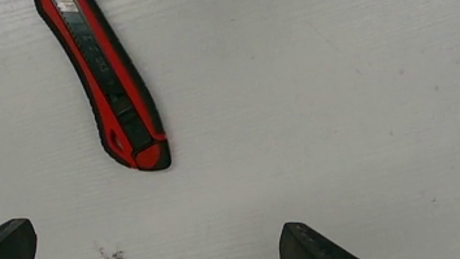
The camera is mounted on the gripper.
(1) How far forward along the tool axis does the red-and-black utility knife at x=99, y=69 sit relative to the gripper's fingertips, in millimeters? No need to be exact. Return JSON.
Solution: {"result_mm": 159}
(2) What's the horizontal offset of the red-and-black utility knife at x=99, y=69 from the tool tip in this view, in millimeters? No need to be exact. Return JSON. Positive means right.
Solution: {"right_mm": -40}
